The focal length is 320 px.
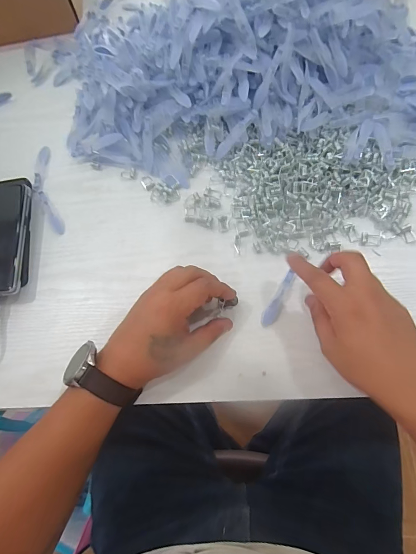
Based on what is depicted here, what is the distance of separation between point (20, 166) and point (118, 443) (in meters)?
0.43

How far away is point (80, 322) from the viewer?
39.4 centimetres

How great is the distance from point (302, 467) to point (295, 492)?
37mm

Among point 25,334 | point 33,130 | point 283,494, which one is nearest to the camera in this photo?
point 25,334

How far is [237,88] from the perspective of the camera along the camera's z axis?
0.46 metres

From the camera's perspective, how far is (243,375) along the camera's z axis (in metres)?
0.36

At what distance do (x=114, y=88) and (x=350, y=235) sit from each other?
39.2cm

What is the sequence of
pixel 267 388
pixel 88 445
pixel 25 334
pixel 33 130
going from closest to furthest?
pixel 88 445
pixel 267 388
pixel 25 334
pixel 33 130

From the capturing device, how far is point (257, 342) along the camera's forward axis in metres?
0.37

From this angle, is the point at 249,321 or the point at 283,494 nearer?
the point at 249,321

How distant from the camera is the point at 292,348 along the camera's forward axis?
0.37m

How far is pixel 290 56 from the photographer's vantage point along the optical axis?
1.486ft

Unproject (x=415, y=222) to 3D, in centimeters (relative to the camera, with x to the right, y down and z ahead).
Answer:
(26.0, -6.7, 41.0)

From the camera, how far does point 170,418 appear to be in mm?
482

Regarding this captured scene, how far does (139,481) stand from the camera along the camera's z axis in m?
0.44

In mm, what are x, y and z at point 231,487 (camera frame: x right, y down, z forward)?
(34, 305, 448)

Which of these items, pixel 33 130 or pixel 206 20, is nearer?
pixel 206 20

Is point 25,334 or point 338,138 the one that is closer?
point 25,334

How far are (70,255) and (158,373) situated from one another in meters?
0.21

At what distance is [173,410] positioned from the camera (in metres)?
0.49

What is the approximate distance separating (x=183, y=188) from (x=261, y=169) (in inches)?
4.26

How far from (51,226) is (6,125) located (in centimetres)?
20.8

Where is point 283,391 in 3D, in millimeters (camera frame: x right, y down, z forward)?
(83, 127, 347)
